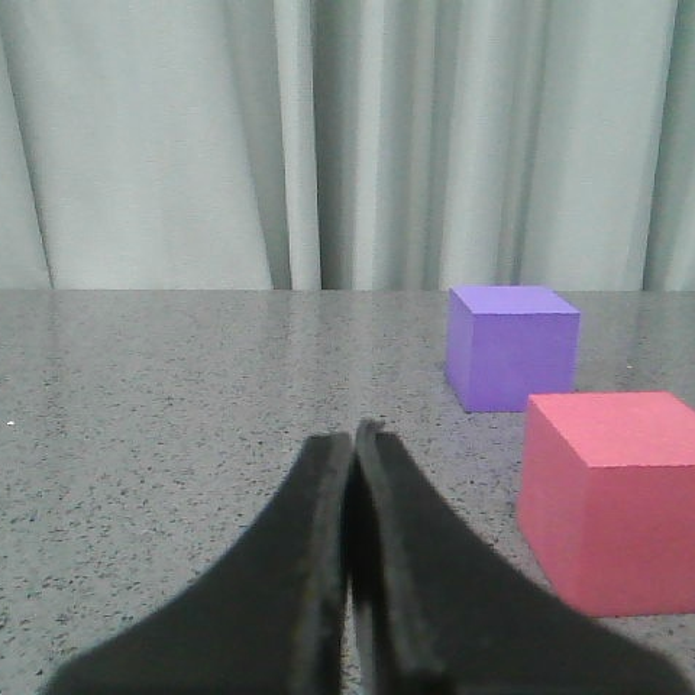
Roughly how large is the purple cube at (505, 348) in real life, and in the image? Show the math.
Physical size ≈ 7.6 cm
Endpoints: (448, 347), (575, 350)
Apparent size = √((575 - 448)² + (350 - 347)²) = 127 px
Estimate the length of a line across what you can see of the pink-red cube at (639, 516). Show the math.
Physical size ≈ 8.2 cm
Endpoints: (639, 393), (639, 613)
Apparent size = 613 - 393 = 220 px
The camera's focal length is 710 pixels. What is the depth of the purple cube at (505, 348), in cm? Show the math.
Distance from the camera = focal length × physical size / apparent size = 710 × 7.6 / 127 = 42.5 cm
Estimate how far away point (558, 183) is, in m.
0.668
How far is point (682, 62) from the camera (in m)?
0.645
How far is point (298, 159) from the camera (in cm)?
62.4
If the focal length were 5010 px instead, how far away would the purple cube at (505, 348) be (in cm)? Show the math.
Distance from the camera = focal length × physical size / apparent size = 5010 × 7.6 / 127 = 299.8 cm
